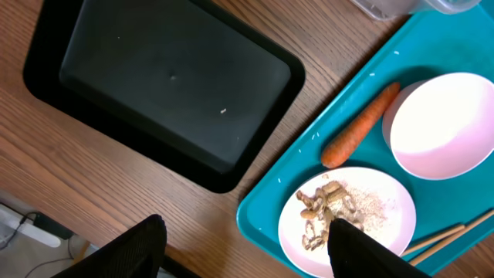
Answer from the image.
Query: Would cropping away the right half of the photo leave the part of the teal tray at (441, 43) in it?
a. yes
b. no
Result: b.
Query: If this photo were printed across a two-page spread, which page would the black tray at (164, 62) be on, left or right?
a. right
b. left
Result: b.
